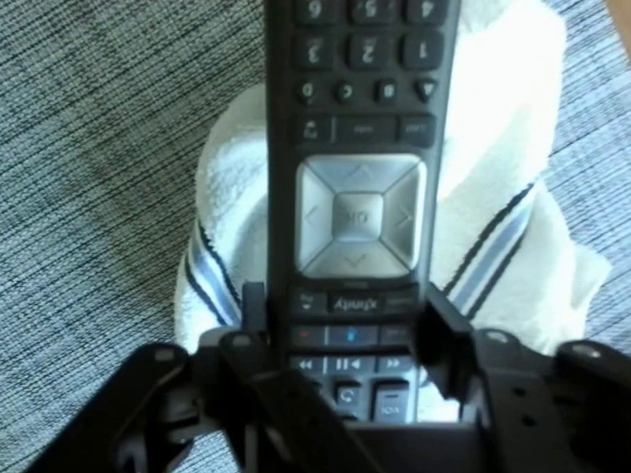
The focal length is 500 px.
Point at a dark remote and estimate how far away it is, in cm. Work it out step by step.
Location: (359, 52)
Edge pixels: (269, 211), (434, 211)
Size in pixels = 434 - 269 = 165 px
Physical size ≈ 4.4 cm
Depth = focal length × physical size / size in pixels = 500 × 4.4 / 165 = 13.3 cm
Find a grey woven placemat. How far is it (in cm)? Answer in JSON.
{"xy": [6, 134], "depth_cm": 24.3}
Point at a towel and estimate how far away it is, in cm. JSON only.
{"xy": [521, 278], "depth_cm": 21.3}
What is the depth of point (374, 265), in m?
0.138
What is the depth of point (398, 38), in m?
0.122
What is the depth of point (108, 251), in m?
0.254
